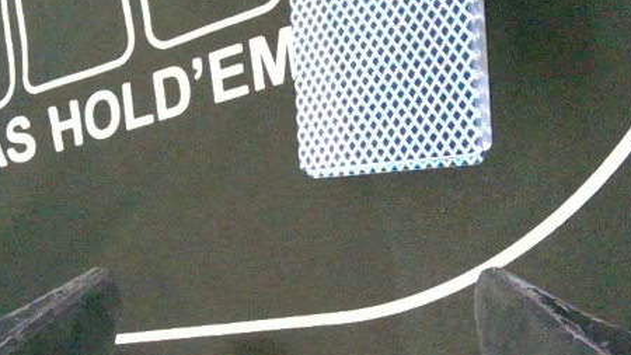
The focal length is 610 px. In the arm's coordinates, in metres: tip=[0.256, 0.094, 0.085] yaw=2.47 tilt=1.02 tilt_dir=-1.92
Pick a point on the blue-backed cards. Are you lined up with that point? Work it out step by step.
Blue-backed cards: pixel (384, 32)
Where the gripper would land if it went straight down: (397, 267)
Gap right in the picture ~ 0.003 m
Gap up in the picture ~ 0.079 m
Picture right, in the arm's axes = (cos(yaw), sin(yaw)) = (cos(2.47), sin(2.47)) = (-0.783, 0.622)
Picture up, in the arm's axes = (-sin(yaw), cos(yaw)) = (-0.622, -0.783)
Move = gap right * picture right + gap up * picture up = 0.003 * (-0.783, 0.622) + 0.079 * (-0.622, -0.783) = (-0.051, -0.060) m
Target = tip + move = (0.256, 0.094) + (-0.051, -0.060) = (0.205, 0.034) m
Length of the move = sqrt((-0.051)**2 + (-0.060)**2) = 0.079 m
Lined up (within 0.02 m)? 0.079 >= 0.02, so no
